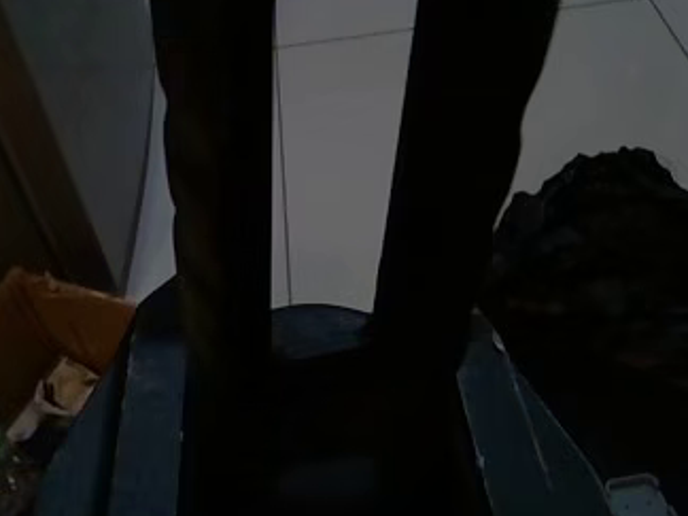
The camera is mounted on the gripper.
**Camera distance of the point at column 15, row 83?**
The depth is 63.8 cm.

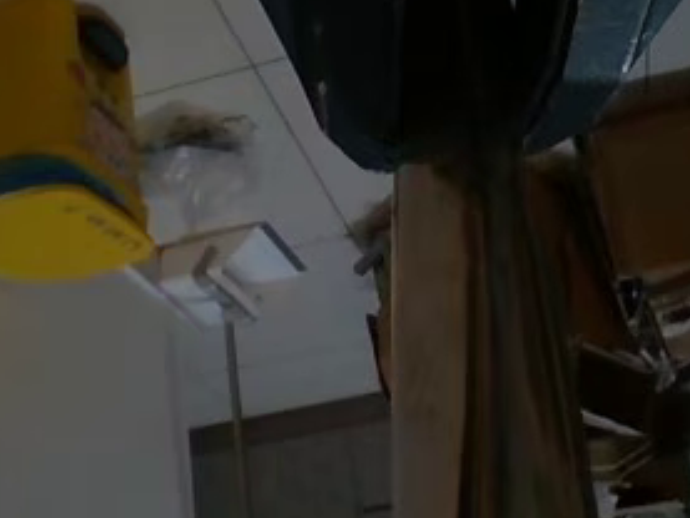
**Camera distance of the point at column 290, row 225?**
The depth is 160.1 cm.

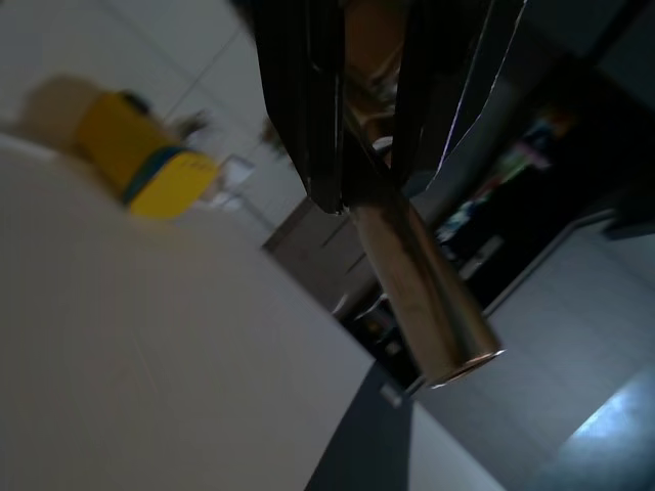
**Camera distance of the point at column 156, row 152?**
The depth is 90.9 cm.

